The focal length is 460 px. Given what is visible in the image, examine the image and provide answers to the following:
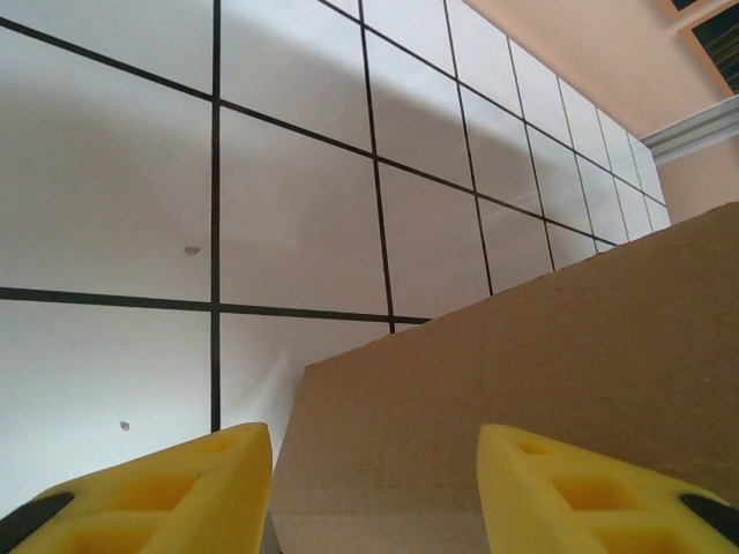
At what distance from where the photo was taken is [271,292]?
0.208 m

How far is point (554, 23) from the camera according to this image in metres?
0.494

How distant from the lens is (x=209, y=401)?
0.582 ft

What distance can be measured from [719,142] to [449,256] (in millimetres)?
660

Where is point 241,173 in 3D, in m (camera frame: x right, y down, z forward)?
(-0.059, -0.050, 0.214)

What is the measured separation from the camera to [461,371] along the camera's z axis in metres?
0.131

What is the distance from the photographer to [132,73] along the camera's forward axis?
0.191 m

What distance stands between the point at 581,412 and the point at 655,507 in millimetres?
34

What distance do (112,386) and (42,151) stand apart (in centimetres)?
8.7

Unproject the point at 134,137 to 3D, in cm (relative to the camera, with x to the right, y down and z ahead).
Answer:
(-9.5, -5.8, 18.4)

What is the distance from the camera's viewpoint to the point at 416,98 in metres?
0.322

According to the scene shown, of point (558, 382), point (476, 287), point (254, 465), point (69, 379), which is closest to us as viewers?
point (254, 465)

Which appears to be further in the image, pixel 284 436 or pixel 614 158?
pixel 614 158

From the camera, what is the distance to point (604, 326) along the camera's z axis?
0.105 m

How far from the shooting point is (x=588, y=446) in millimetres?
90

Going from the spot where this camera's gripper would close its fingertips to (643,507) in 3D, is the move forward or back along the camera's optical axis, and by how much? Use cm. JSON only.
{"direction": "back", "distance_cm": 3.1}

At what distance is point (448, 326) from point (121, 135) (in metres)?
0.148

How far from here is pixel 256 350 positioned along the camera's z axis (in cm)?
19.6

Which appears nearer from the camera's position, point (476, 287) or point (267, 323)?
point (267, 323)

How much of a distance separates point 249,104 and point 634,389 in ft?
0.682

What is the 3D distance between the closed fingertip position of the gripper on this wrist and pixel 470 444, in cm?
3.1

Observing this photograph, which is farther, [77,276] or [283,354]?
[283,354]

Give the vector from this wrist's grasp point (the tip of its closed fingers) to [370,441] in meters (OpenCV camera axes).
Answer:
(-0.001, 0.016, 0.048)

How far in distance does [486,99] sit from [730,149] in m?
0.541

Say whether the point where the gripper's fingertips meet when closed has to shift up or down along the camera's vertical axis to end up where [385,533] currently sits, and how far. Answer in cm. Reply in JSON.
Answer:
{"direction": "down", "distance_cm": 3.5}

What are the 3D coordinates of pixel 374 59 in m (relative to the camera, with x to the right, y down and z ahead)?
(0.005, -0.147, 0.303)

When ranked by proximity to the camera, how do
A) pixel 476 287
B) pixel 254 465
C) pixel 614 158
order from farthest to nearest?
pixel 614 158 → pixel 476 287 → pixel 254 465
